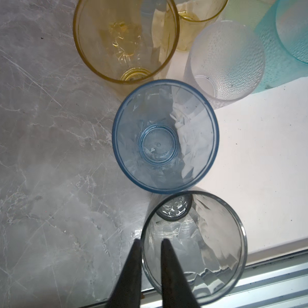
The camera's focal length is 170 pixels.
What's the depth of the surface at (x=1, y=220) in this frame in inches? Round it. about 11in
What depth would a depth sensor at the camera report for the surface at (x=24, y=203) in inches? Round it. about 11in
distance from camera to the surface at (x=101, y=11) in inches? Round it. about 6in
In three-dimensional space, how far apart are the surface at (x=52, y=146) and the surface at (x=142, y=242) in inches? Round it. about 9in
I want to know how far the surface at (x=142, y=242) is from the camera. (Unit: inches) Round it. about 5in
